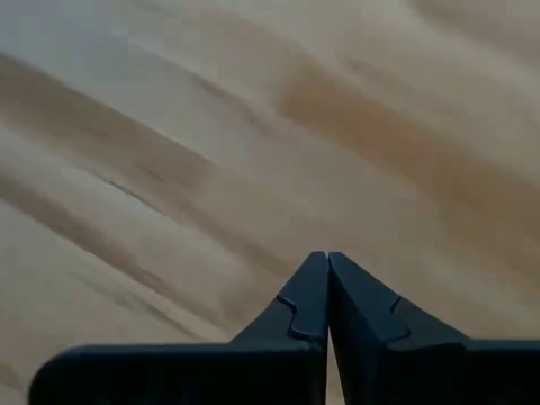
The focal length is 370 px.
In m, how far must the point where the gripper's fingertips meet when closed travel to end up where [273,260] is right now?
0.113

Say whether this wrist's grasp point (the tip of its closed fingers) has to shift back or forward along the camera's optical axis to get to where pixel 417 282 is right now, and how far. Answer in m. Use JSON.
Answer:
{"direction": "forward", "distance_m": 0.096}

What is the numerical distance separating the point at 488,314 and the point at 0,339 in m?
0.299

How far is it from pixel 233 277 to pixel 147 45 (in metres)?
0.159

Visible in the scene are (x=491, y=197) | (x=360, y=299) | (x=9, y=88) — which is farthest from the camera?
(x=9, y=88)

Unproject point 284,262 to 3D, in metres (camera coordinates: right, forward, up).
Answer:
(0.009, 0.217, -0.036)

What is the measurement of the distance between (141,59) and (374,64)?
0.149 m

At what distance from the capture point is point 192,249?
0.744ft

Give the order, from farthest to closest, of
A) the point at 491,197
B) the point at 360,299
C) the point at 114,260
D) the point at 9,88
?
the point at 9,88 > the point at 114,260 > the point at 491,197 > the point at 360,299

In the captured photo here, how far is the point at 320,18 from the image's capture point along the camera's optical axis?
0.225 m

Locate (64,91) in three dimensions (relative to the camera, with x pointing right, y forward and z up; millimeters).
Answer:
(-135, 249, 73)

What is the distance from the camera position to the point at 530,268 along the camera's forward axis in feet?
0.639

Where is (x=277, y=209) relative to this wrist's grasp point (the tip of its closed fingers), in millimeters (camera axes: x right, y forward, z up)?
(-14, 112, 14)

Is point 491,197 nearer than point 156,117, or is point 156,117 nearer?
point 491,197

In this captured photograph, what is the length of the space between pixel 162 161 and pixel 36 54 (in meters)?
0.117

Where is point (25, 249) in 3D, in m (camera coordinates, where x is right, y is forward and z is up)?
(-0.157, 0.245, -0.030)

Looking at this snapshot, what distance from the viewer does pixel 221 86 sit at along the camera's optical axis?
232mm

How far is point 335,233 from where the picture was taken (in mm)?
214

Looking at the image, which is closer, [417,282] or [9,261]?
[417,282]

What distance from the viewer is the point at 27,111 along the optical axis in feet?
0.827

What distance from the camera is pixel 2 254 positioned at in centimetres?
24.7

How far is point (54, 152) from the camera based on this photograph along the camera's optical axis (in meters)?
0.247

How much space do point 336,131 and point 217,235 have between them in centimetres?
9.6

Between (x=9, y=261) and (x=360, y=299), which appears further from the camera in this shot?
(x=9, y=261)

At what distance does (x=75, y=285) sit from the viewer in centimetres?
23.7

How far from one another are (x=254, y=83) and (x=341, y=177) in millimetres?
80

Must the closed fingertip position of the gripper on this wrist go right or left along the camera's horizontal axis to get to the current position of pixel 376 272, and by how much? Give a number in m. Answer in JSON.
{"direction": "right", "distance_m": 0.043}
